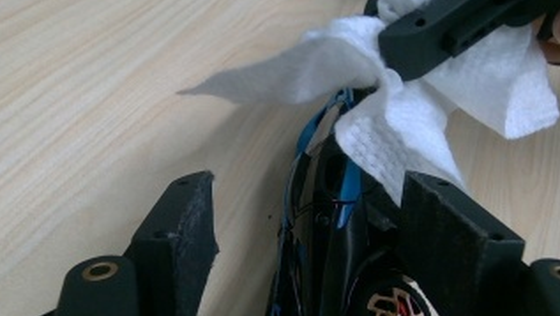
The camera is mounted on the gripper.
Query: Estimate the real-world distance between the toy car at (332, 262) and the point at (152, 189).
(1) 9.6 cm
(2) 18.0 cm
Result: 1
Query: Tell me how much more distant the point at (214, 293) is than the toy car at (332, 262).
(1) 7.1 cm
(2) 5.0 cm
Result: 2
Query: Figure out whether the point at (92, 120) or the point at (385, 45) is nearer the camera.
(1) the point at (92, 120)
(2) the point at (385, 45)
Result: 2
